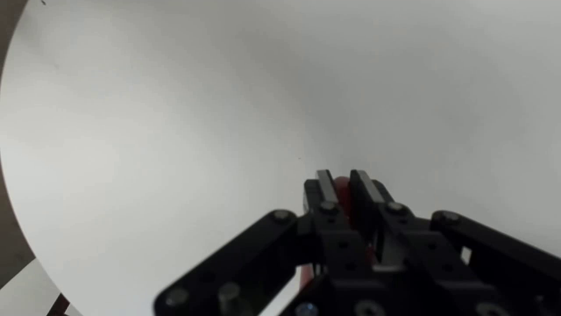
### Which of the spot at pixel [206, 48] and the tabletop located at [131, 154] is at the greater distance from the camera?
tabletop located at [131, 154]

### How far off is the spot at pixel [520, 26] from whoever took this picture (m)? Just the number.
0.384

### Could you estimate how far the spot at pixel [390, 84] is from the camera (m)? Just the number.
0.417

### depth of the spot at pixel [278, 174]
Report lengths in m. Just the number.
0.481

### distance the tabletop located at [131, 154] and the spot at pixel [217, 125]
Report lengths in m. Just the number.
0.142

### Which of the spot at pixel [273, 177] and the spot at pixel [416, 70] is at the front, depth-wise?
spot at pixel [416, 70]

